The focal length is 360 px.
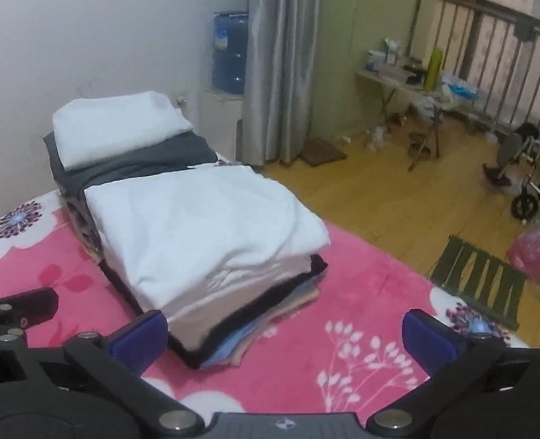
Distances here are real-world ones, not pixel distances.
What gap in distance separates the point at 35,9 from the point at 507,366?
146.1cm

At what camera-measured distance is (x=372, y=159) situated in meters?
1.985

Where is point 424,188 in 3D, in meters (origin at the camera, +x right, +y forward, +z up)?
(0.803, 1.790, 0.162)

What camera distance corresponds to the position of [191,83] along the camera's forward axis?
5.113 ft

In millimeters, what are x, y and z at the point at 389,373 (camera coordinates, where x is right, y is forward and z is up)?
(172, 481, -225)

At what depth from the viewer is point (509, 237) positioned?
59.74 inches

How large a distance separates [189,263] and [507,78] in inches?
114.19

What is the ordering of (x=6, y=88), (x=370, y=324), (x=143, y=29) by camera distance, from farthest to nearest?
(x=143, y=29)
(x=6, y=88)
(x=370, y=324)

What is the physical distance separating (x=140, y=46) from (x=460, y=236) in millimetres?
1605

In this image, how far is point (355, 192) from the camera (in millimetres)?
1721

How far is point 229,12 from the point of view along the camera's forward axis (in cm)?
144.2

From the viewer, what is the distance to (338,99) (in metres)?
1.866

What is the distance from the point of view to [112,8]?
112.6 centimetres

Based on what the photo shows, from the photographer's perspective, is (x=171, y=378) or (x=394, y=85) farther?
(x=394, y=85)

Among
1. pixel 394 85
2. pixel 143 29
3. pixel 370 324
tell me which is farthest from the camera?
pixel 394 85

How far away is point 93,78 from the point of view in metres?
1.234

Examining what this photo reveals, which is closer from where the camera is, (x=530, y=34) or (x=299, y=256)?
(x=299, y=256)

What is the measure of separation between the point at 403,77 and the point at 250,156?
34.43 inches

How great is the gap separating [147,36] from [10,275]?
115.1cm

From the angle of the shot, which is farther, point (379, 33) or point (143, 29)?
point (379, 33)

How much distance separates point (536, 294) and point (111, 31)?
2.041m

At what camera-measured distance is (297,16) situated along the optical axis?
52.89 inches

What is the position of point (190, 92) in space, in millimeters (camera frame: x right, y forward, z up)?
(-368, 1579, 579)
